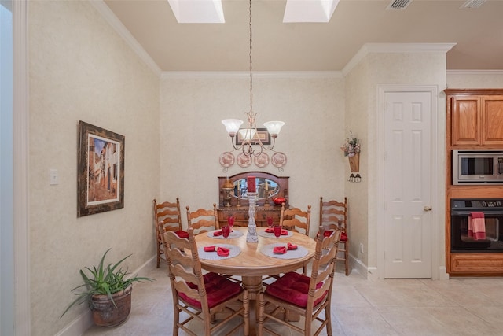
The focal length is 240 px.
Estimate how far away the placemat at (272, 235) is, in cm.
249.6
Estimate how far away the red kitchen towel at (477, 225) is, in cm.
301.0
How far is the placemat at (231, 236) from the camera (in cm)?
248.4
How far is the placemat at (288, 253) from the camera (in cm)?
197.5
